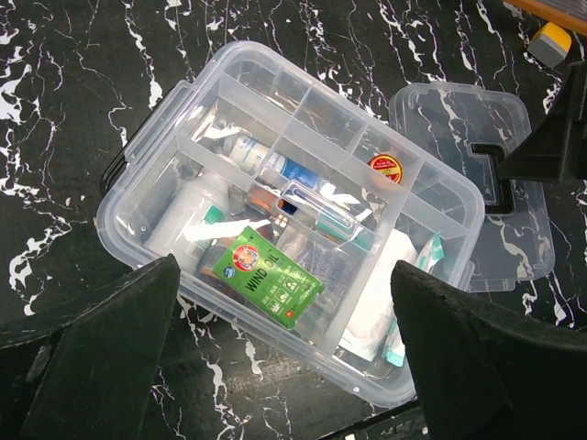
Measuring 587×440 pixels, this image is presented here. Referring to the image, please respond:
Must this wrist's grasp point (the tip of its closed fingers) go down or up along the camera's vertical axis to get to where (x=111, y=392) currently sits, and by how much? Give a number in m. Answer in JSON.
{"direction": "down", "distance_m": 0.026}

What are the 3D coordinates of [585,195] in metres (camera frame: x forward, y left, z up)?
(0.437, -0.368, 0.033)

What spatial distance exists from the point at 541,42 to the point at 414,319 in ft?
1.650

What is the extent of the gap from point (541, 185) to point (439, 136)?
14.2 centimetres

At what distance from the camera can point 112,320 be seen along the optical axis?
0.095m

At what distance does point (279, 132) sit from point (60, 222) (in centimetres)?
20.5

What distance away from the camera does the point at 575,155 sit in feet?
1.003

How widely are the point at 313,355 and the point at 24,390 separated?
159 mm

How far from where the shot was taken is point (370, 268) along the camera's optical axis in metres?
0.225

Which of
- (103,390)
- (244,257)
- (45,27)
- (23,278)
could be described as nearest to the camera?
(103,390)

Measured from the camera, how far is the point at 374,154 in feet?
0.829

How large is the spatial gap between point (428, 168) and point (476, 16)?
346 millimetres

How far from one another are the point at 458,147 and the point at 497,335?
1.260ft

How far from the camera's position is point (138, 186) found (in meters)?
0.203

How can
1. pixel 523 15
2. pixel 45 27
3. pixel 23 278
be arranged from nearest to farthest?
1. pixel 23 278
2. pixel 45 27
3. pixel 523 15

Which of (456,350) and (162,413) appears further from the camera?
(162,413)

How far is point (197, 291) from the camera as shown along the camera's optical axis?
194 mm

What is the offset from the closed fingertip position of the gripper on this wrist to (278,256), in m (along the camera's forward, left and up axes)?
(0.059, 0.003, -0.001)

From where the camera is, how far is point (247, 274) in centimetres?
20.2

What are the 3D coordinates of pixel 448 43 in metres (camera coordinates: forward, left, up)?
(0.438, -0.199, 0.221)

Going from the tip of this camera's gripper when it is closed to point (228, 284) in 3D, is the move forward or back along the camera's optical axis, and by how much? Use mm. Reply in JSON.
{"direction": "forward", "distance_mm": 53}

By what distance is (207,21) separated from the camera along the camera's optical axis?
37.0 centimetres

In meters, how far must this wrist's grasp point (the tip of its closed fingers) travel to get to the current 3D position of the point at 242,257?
0.059

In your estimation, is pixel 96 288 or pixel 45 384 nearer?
pixel 45 384

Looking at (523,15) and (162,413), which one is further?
(523,15)

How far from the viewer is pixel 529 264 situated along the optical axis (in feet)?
1.305

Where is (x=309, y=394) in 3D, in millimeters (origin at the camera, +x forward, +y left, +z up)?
(317, -20, -152)
